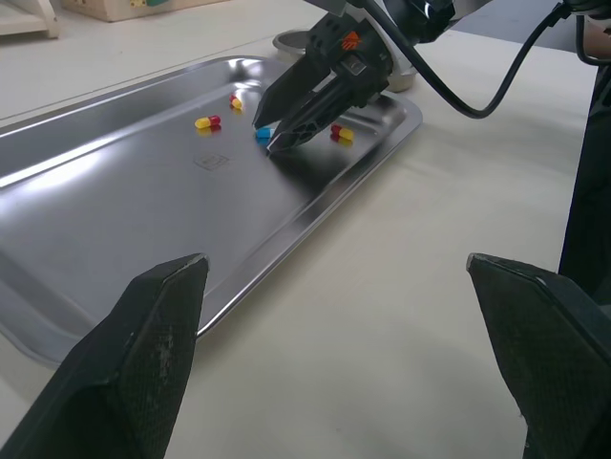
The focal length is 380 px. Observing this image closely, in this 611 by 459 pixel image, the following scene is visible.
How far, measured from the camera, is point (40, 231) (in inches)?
8.55

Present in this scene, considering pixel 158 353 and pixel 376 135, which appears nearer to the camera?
pixel 158 353

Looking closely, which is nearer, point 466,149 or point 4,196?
point 4,196

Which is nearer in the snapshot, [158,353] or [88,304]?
[158,353]

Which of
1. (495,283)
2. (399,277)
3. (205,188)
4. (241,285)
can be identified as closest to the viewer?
(495,283)

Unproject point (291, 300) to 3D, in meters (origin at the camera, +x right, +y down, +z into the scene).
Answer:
(-0.008, 0.036, 0.193)

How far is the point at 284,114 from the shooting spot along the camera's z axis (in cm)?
28.9

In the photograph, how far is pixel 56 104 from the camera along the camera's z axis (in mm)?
328

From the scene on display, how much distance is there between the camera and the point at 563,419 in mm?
65

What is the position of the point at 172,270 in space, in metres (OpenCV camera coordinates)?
(-0.029, 0.009, 0.082)

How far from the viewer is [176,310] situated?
77mm

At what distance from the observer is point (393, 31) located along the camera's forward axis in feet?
0.696

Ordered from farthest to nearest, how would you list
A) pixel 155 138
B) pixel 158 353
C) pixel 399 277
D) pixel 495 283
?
pixel 155 138, pixel 399 277, pixel 495 283, pixel 158 353

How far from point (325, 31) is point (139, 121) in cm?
17.0

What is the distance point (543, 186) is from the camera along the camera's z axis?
11.04 inches

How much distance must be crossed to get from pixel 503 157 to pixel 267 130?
0.196 meters

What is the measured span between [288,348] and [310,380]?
0.059 ft

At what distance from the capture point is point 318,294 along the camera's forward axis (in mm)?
197

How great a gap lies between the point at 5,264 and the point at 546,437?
0.795ft

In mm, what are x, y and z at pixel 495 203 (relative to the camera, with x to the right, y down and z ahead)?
(132, -19, 263)

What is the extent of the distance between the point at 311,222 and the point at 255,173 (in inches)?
3.61

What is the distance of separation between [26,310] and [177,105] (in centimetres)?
21.9

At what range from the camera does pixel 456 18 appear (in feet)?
0.799
